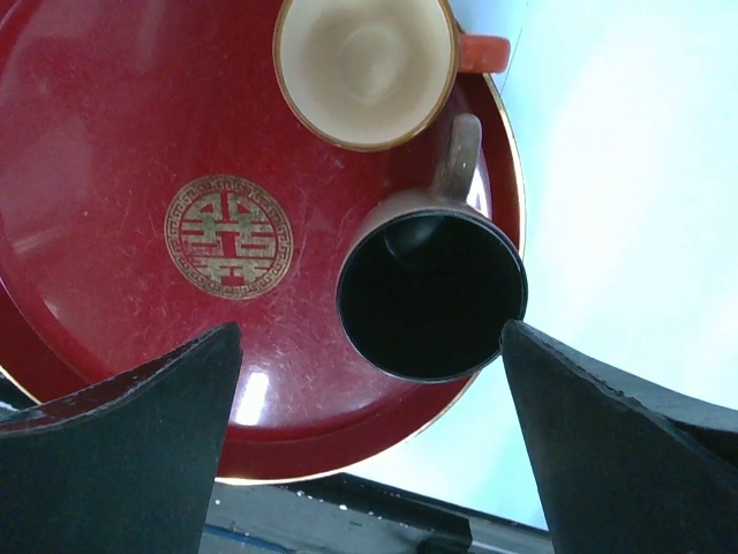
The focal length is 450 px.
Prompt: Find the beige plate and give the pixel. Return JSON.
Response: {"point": null}

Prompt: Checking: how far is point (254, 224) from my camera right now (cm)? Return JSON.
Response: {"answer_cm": 23.8}

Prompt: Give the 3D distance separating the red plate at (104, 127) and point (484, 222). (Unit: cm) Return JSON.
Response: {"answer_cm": 19.4}

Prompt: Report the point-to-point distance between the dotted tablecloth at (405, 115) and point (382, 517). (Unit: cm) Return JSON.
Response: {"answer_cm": null}

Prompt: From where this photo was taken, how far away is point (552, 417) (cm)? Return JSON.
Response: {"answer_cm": 10.7}

